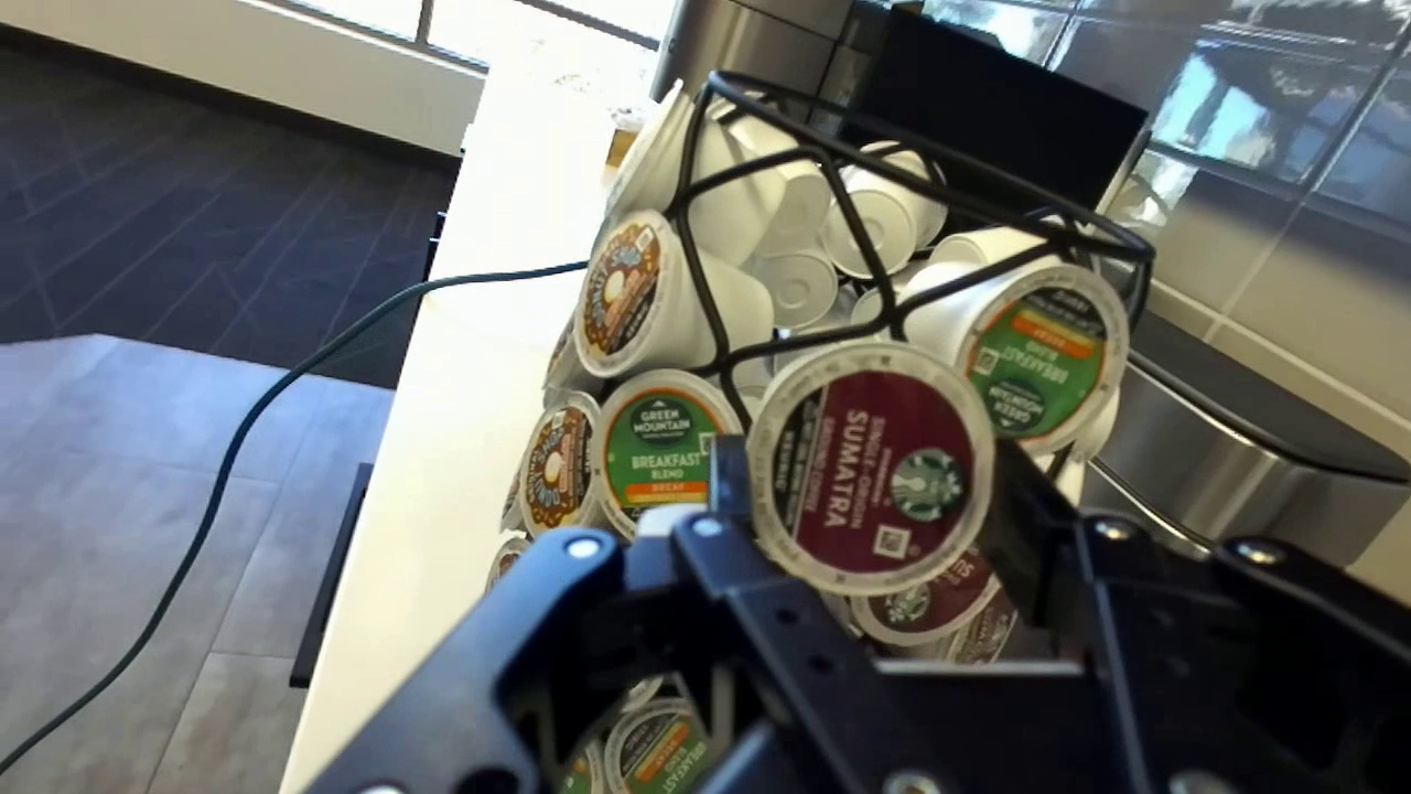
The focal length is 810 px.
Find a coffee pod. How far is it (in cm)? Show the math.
Pixel: (870, 470)
Edges: (864, 341), (882, 595)
Apparent size = sqrt((882 - 864)**2 + (595 - 341)**2) = 255 px
Physical size ~ 5.0 cm
Depth = focal length * physical size / apparent size = 810 * 5.0 / 255 = 15.9 cm
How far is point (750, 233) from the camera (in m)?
0.23
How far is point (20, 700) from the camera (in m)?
1.14
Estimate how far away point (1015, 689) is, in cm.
9.3
